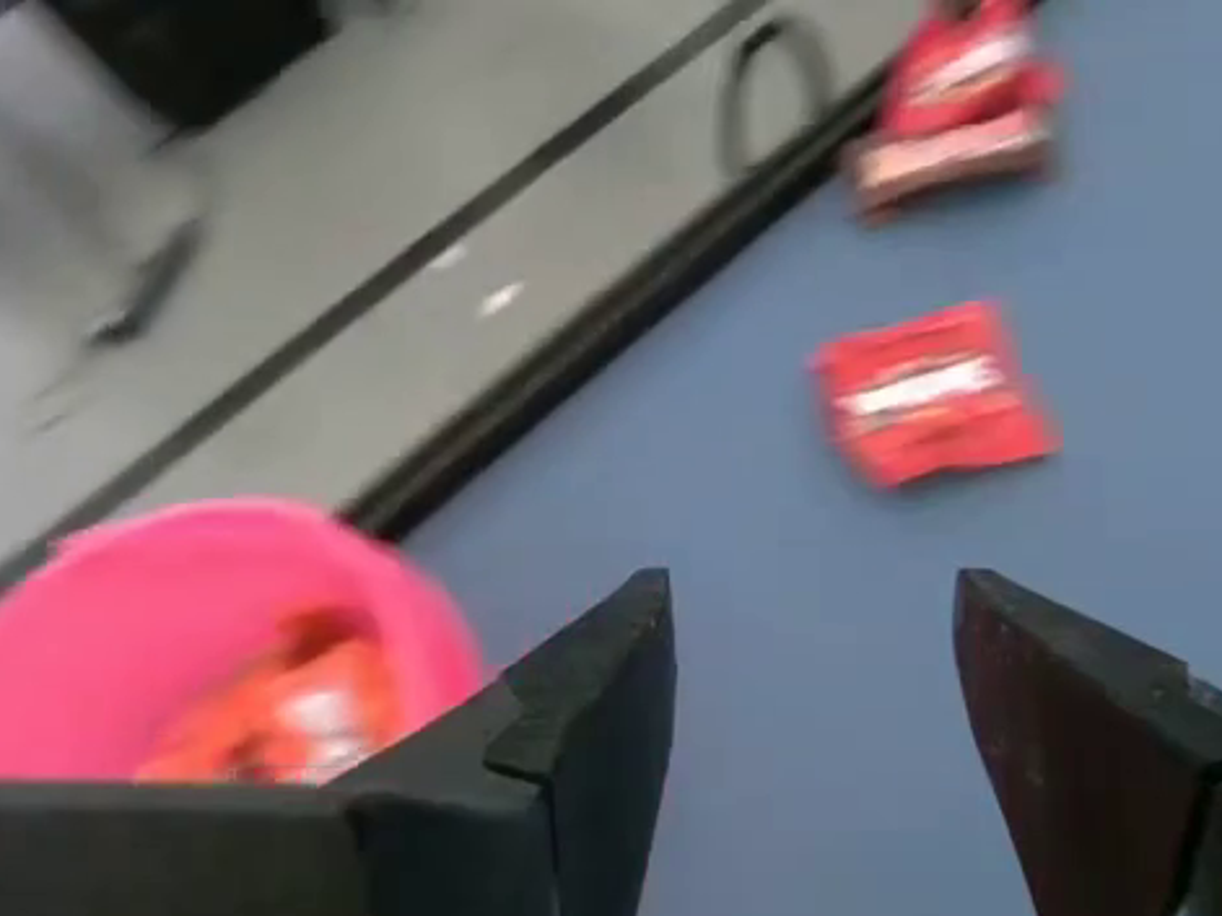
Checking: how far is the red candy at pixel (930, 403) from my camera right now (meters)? 0.323
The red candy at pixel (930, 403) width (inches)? 3.1
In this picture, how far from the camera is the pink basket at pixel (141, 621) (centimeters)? 24.4
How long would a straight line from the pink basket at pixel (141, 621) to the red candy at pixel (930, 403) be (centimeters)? 27.0
